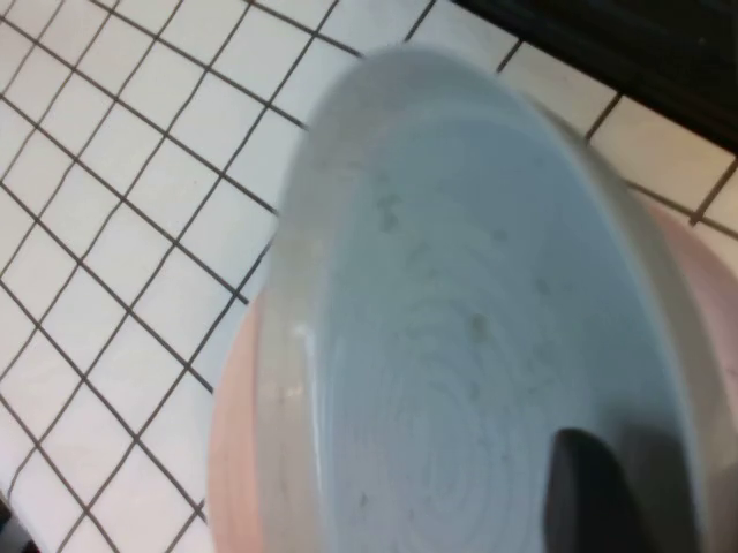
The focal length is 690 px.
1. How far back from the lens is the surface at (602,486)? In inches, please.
3.6 inches
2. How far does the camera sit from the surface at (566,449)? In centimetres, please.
10.4 centimetres
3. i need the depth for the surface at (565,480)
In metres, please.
0.096 metres
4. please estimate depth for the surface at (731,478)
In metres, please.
0.102 metres
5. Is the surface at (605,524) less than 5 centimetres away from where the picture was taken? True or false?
false
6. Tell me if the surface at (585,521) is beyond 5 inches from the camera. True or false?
false
